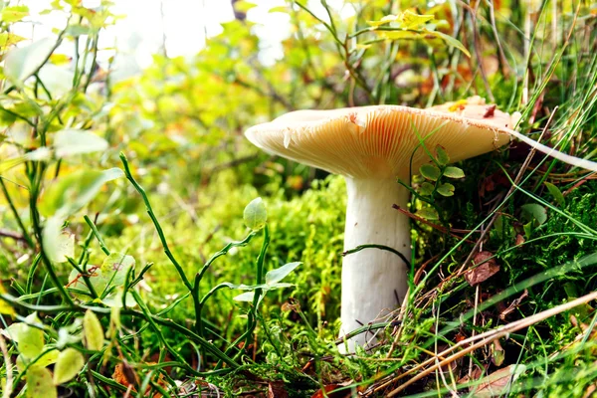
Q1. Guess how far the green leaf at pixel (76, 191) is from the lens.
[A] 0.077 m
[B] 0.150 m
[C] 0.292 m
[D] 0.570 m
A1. [B] 0.150 m

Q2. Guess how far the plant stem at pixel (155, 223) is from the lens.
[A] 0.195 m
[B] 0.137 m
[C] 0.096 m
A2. [A] 0.195 m

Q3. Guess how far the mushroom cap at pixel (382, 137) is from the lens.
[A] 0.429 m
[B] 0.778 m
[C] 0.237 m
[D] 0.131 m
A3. [C] 0.237 m

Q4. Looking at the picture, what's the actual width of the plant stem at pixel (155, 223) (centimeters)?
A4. 0.2 cm.

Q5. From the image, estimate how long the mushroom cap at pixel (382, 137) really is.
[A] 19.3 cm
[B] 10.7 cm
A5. [B] 10.7 cm

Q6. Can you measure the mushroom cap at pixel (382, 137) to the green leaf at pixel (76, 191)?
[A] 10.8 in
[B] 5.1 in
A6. [B] 5.1 in

